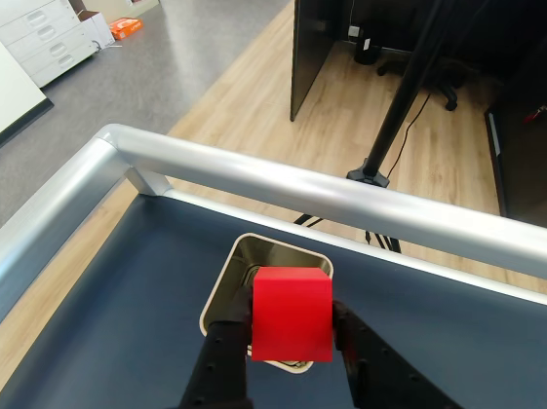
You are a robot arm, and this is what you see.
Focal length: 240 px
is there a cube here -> yes
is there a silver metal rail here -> yes
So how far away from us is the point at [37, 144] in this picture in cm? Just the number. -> 145.2
